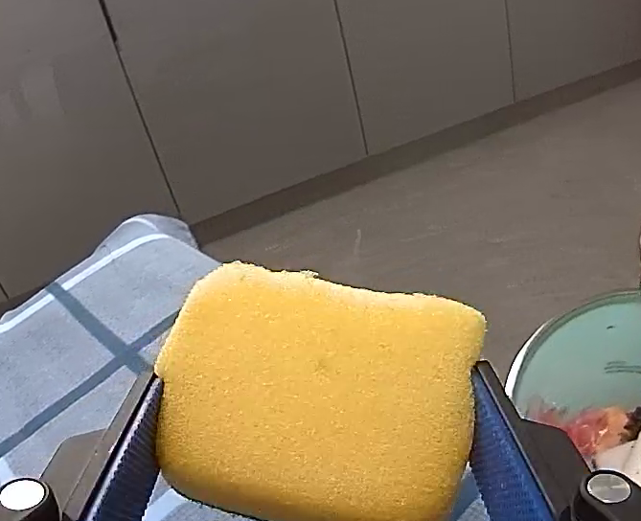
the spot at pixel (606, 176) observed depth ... 1.188 metres
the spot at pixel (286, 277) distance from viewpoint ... 0.133 metres
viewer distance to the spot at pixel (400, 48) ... 1.178 metres
